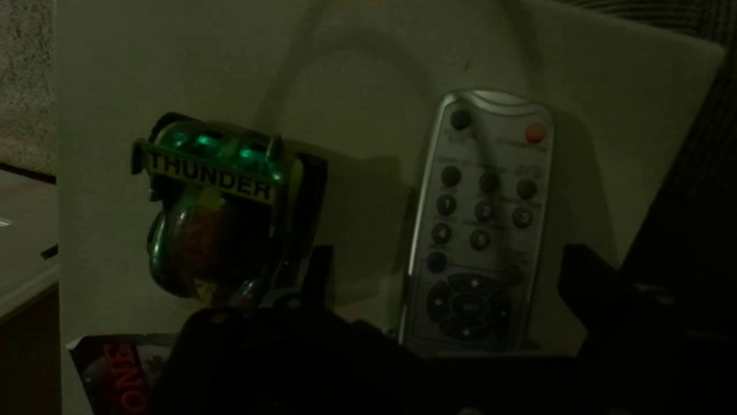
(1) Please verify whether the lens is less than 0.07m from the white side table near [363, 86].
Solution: No.
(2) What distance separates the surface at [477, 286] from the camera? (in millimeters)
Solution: 154
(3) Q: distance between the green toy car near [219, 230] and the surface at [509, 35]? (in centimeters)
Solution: 12.8
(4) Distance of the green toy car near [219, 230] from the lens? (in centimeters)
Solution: 15.0
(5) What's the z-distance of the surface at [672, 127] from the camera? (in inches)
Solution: 6.5
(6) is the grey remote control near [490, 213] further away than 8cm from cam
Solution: Yes.
